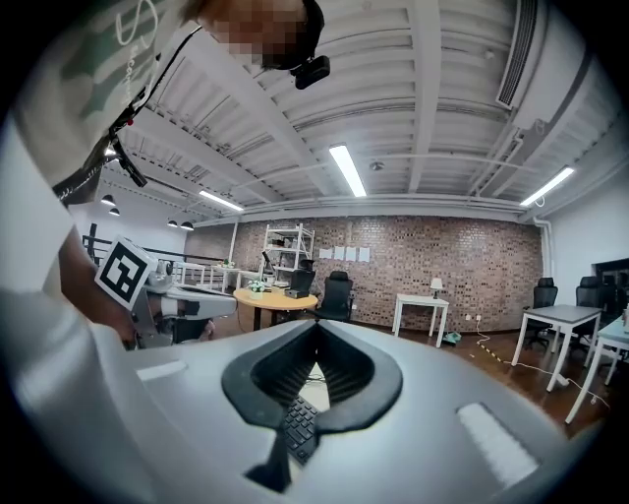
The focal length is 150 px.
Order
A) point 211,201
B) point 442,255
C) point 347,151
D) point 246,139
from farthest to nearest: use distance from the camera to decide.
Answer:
point 211,201
point 442,255
point 246,139
point 347,151

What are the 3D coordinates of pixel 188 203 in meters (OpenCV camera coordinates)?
(-4.572, -1.584, 4.068)

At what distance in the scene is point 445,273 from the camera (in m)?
2.314

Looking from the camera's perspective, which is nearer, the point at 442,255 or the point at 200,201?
the point at 442,255

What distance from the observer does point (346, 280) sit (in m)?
2.596

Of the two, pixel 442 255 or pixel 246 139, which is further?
pixel 442 255

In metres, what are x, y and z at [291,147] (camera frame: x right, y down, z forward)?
(-0.370, -1.363, 1.748)

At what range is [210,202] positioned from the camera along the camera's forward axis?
415.7 centimetres

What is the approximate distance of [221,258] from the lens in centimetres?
467.9

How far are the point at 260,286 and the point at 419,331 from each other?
2.966m

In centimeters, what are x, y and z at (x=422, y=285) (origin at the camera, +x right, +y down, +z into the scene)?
(199.1, 72.2, 247.8)

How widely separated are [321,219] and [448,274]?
3011mm

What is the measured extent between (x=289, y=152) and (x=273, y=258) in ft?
8.959

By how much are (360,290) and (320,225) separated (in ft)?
5.776

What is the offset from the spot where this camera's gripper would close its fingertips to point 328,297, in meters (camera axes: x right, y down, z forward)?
(0.182, 0.820, 2.438)

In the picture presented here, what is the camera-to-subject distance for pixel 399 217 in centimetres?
284.9

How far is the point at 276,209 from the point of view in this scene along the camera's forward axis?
385.7 cm

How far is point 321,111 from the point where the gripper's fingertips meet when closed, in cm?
219.0

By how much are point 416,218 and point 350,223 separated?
55.73 inches

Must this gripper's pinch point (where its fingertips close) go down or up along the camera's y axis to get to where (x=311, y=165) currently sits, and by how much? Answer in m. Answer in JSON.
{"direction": "up", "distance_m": 1.392}

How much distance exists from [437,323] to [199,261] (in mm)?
7333

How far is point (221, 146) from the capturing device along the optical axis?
2030mm

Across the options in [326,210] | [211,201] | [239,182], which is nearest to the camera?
[239,182]

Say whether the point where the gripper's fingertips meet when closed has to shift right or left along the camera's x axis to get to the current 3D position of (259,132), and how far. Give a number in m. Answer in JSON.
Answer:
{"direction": "left", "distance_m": 0.876}

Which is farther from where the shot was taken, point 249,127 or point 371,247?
point 371,247

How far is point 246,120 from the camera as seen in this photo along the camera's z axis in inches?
61.24

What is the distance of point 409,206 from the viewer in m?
2.734
